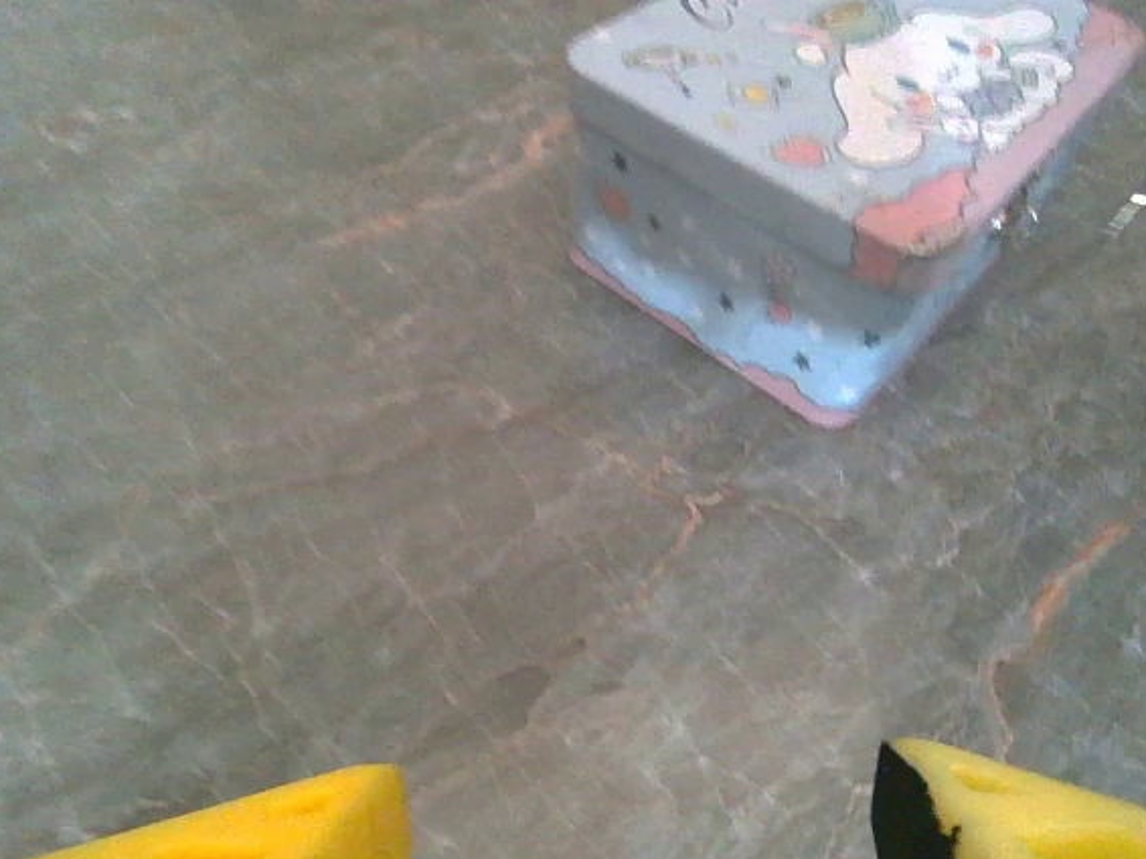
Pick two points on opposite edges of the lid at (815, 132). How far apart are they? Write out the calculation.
True span ≈ 13.9 cm
Edges: (604, 132), (1068, 132)
Span in pixels = 1068 − 604 = 464 px
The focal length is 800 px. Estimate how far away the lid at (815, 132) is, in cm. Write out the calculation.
Distance from the camera = focal length × true span / span in pixels = 800 × 13.9 / 464 = 24.0 cm
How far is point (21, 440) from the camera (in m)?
0.232
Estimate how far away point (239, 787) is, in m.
0.186
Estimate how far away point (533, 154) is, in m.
0.328
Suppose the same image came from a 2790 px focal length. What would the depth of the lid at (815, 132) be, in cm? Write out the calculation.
Distance from the camera = focal length × true span / span in pixels = 2790 × 13.9 / 464 = 83.6 cm
